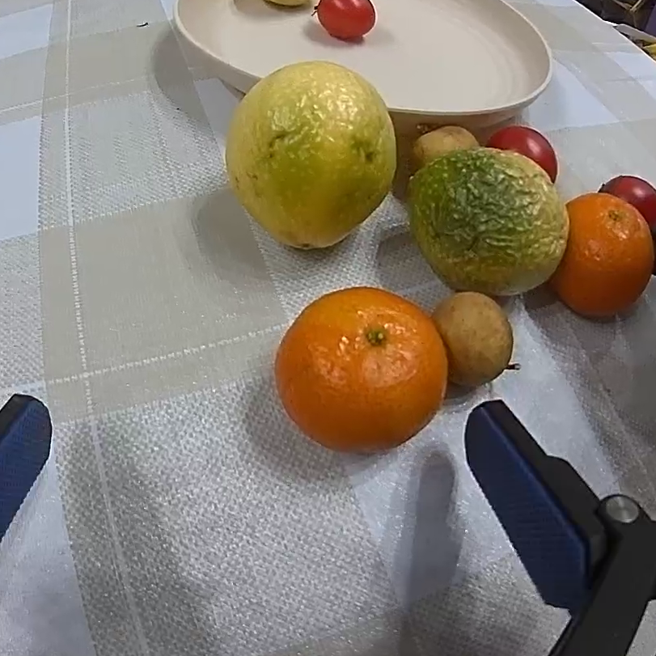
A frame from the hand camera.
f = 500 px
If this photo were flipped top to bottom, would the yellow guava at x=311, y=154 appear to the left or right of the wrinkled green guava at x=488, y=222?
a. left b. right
a
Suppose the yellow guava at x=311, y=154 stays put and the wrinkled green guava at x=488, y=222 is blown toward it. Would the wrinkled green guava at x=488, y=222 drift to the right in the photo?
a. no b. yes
a
